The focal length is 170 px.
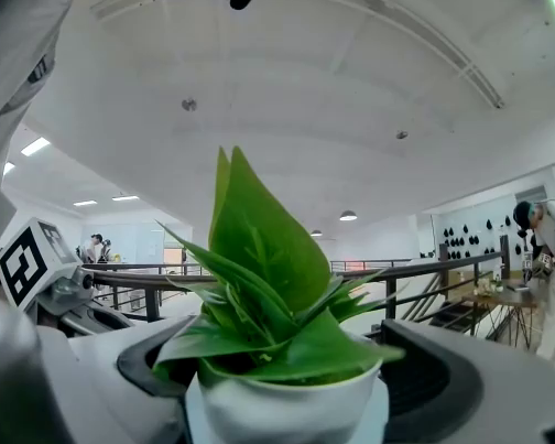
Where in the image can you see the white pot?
[285,432]

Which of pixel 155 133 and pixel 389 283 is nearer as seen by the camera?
pixel 389 283

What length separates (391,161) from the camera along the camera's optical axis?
3.75 metres

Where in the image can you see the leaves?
[261, 283]

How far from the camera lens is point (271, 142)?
3.52 metres

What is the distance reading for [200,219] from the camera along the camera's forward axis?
5.45 meters

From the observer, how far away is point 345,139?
3.28m

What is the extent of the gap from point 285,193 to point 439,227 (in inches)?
201.14

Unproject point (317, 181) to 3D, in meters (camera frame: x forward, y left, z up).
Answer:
(4.968, -1.215, 1.262)

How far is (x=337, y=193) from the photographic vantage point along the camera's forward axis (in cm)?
552.0

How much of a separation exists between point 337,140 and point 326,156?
0.60 metres

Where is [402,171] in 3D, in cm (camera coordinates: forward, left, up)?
(360.1, -318.5, 139.3)

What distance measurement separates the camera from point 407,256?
3.71 metres

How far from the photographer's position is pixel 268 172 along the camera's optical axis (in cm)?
464.2

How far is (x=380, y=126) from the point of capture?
2734 mm

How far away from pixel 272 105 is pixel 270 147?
112.7 cm

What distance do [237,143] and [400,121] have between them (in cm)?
335.3

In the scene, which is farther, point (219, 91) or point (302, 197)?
point (302, 197)

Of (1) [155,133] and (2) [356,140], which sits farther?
(2) [356,140]
